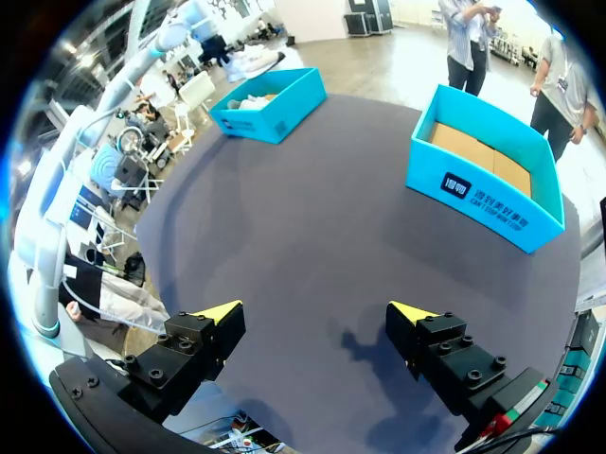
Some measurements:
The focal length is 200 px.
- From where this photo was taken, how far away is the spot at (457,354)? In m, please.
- 0.049 m
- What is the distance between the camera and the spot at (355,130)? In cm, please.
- 52.7 cm
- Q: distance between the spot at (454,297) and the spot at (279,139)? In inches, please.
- 24.9 in
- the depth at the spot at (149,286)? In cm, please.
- 160.1 cm
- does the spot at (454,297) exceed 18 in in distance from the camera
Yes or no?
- no
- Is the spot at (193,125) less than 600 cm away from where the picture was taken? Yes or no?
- yes
